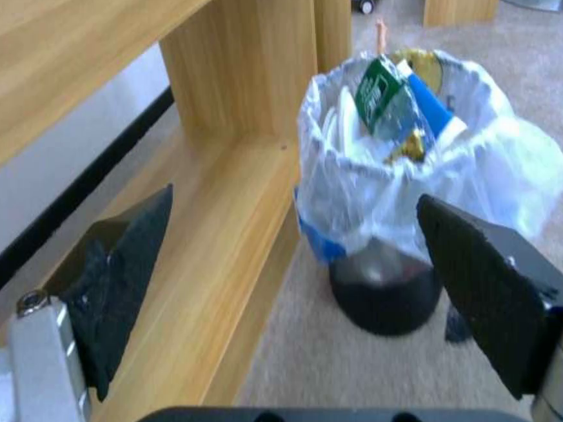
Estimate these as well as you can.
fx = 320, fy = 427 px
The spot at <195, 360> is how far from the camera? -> about 0.430 m
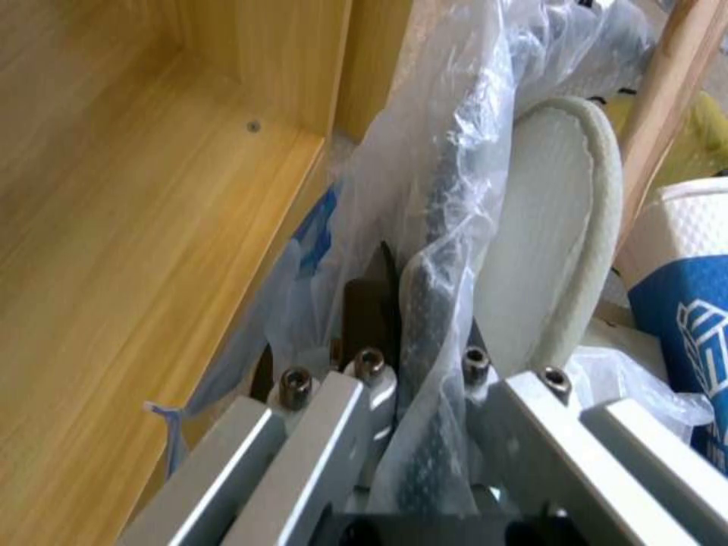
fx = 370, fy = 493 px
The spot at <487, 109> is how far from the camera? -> about 0.118 m
